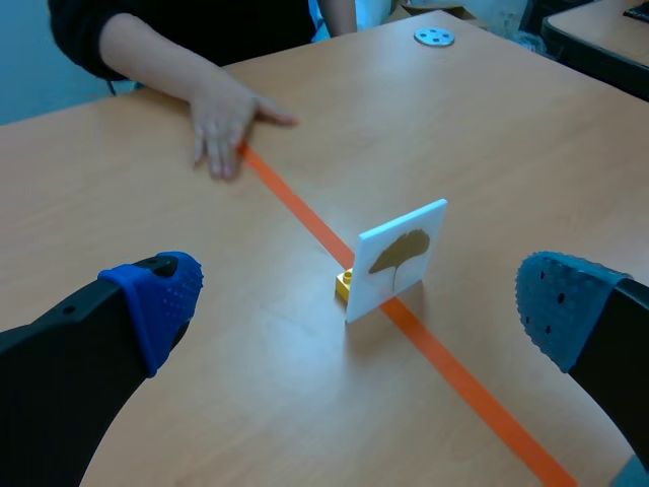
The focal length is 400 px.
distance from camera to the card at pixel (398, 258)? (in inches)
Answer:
approx. 12.6 inches
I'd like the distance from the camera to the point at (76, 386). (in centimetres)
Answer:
approx. 7.3 centimetres
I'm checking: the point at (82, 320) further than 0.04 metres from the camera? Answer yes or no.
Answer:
yes
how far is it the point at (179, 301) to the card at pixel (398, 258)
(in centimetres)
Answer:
approx. 23.9 centimetres
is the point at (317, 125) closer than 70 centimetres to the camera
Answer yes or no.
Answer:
yes
